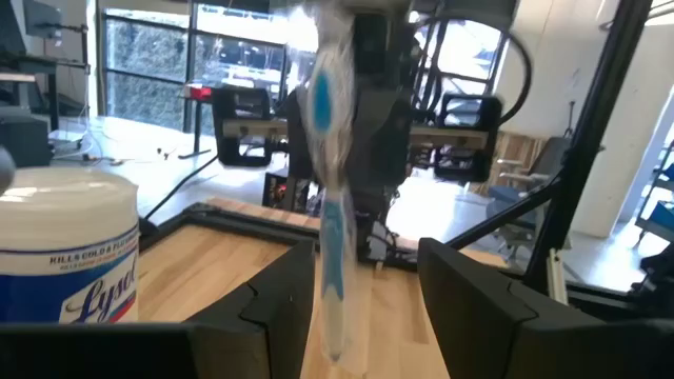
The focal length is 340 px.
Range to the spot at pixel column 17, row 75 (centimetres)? 303.7cm
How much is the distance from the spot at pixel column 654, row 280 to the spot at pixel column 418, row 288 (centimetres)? 46.0cm
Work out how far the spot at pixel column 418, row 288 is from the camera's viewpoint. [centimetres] 63.2cm
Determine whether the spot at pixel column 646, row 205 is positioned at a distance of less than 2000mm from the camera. No
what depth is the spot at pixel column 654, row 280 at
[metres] 0.649m
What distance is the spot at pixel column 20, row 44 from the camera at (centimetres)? 321.2cm
